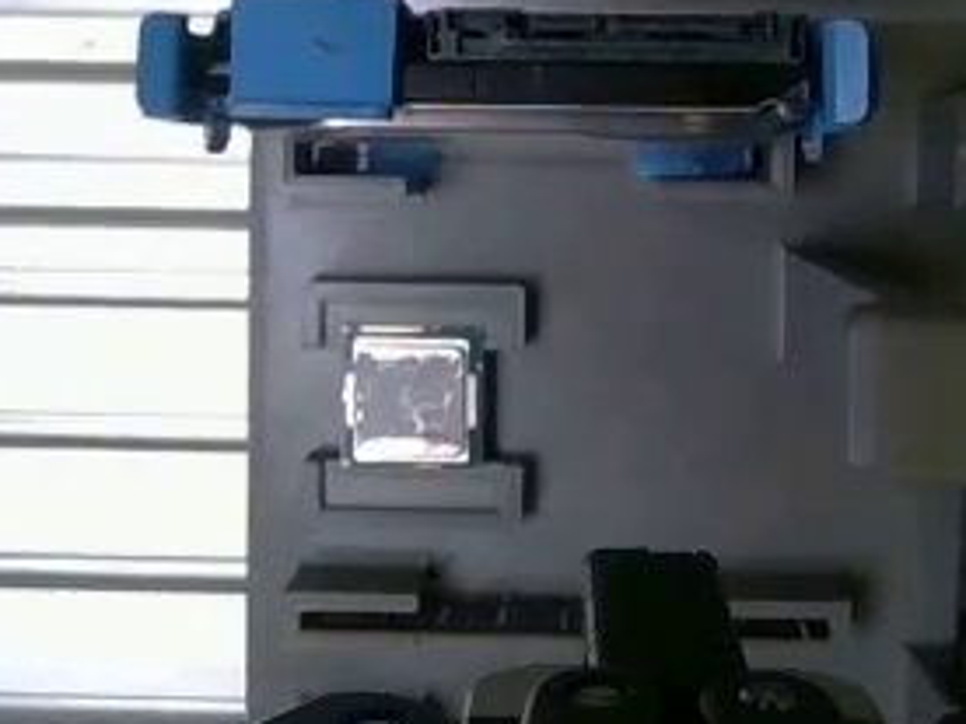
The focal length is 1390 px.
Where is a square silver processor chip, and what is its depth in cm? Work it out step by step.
Position in the image: (407, 382)
Opposite edges: (344, 396), (474, 396)
Apparent span = 474 − 344 = 130 px
Real span ≈ 3.4 cm
Distance = focal length × real span ÷ apparent span = 1390 × 3.4 ÷ 130 = 36.4 cm
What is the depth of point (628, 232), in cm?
36.8
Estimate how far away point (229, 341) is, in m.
0.376
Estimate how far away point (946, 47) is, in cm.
36.8
